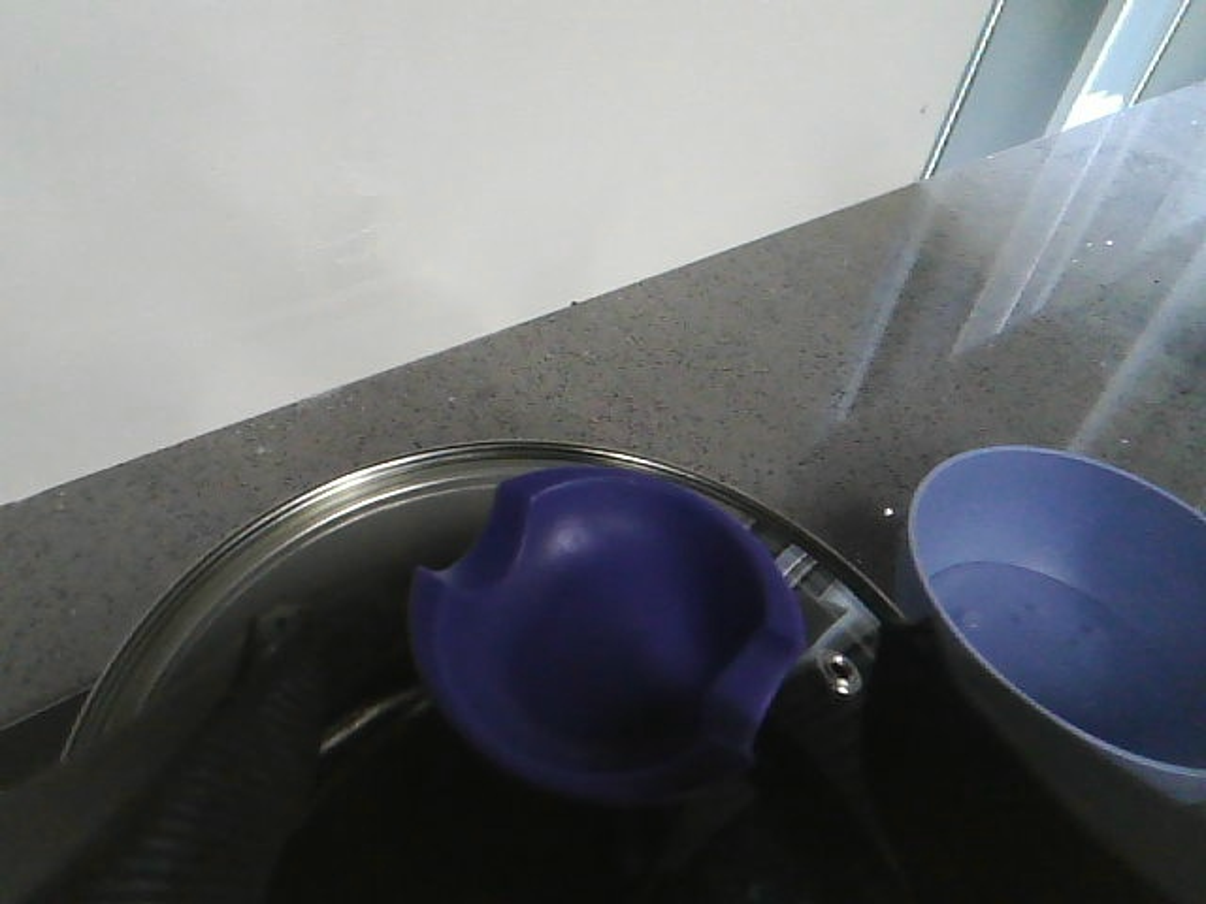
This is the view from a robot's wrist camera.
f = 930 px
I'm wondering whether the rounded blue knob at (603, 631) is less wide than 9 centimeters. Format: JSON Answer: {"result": true}
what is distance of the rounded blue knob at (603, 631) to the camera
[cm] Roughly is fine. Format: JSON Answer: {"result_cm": 15}
